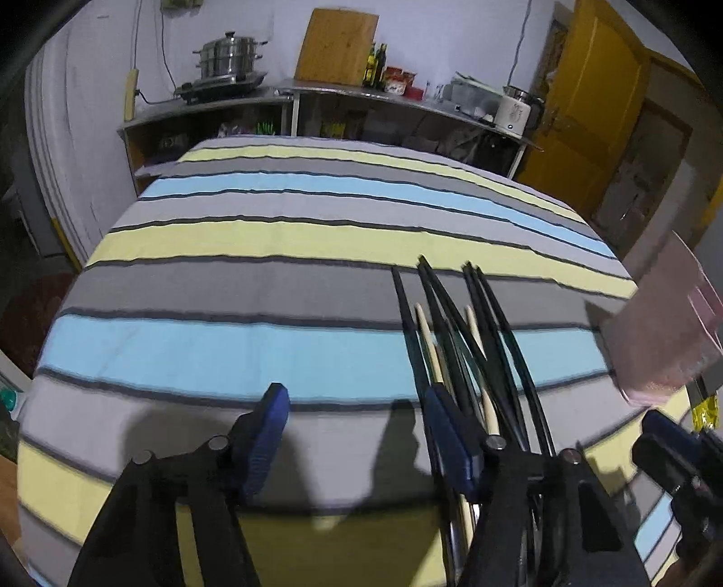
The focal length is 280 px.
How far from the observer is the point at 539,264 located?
0.815 feet

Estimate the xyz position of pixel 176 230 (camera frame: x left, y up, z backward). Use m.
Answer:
(0.153, 0.072, -0.191)

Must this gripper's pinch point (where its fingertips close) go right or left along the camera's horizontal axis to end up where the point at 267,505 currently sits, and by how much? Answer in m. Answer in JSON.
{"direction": "left", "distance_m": 0.040}

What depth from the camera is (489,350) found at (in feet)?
0.556

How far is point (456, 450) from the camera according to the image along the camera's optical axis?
0.078 meters

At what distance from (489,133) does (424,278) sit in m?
1.509

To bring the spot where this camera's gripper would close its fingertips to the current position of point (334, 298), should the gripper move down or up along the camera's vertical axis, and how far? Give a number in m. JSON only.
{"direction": "up", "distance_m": 0.046}

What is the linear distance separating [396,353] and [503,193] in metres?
0.357

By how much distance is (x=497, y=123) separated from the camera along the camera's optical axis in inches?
35.10

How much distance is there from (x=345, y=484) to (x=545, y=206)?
1.730 ft

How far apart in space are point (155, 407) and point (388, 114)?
1458 millimetres

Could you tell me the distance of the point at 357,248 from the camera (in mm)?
208

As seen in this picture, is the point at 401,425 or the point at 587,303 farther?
the point at 587,303

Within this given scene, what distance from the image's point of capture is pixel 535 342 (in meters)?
0.180

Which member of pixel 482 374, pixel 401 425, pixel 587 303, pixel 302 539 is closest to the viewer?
pixel 302 539

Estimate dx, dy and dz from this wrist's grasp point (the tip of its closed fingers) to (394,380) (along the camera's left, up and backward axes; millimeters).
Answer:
(-20, 0, -16)

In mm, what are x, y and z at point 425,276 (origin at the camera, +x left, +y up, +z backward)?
(-50, 29, -201)

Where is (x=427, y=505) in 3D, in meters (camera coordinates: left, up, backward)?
(-0.033, -0.090, -0.107)

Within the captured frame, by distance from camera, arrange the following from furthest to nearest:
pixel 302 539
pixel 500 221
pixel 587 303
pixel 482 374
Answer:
pixel 500 221, pixel 587 303, pixel 482 374, pixel 302 539

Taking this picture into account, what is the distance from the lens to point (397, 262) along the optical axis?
0.205 meters

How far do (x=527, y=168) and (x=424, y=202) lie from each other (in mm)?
1325

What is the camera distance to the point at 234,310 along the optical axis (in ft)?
0.510

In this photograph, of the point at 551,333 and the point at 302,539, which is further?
the point at 551,333

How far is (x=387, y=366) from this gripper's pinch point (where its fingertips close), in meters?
0.027

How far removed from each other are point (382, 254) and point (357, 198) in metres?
0.086

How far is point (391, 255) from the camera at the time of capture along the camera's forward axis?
209 mm
